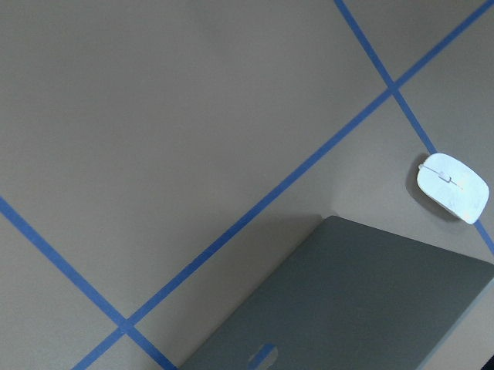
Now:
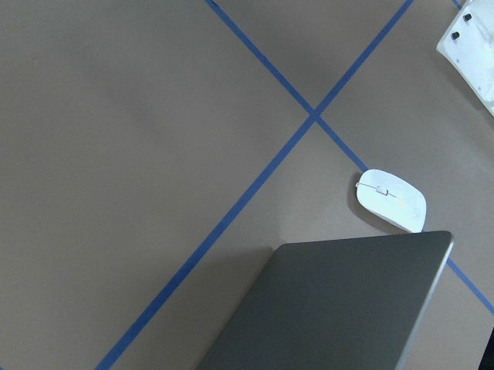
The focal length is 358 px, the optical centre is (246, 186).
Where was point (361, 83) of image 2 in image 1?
[452, 57]
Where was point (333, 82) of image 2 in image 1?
[421, 53]
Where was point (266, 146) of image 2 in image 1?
[336, 116]
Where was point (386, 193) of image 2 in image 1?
[448, 181]
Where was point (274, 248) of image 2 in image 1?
[323, 217]
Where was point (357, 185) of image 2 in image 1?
[420, 167]
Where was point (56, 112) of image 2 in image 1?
[142, 62]
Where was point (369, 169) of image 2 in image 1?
[437, 152]
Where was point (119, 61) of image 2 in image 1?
[205, 13]
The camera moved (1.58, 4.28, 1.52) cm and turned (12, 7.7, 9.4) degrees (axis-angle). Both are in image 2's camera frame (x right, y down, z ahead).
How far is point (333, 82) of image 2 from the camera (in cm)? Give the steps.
Match in image 1: (421, 53)
Lens distortion: small
Without the rotation = (421, 53) rotated by (-12, -7.7, -9.4) degrees = (341, 117)
Shift in y = 117 - 82 = 35 px
Pixels from centre = 117 - 186 = -69 px
Depth = (focal length × move down - pixels from centre × move ahead) / shift = (358 × 4.28 - (-69) × 1.52) / 35 = (1532.24 - (-104.88)) / 35 = 1637.12 / 35 = 46.8 cm
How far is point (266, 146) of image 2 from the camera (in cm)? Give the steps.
Match in image 1: (336, 116)
Lens distortion: small
Without the rotation = (336, 116) rotated by (-12, -7.7, -9.4) degrees = (279, 183)
Shift in y = 183 - 146 = 37 px
Pixels from centre = 183 - 186 = -3 px
Depth = (focal length × move down - pixels from centre × move ahead) / shift = (358 × 4.28 - (-3) × 1.52) / 37 = (1532.24 - (-4.56)) / 37 = 1536.8 / 37 = 41.5 cm
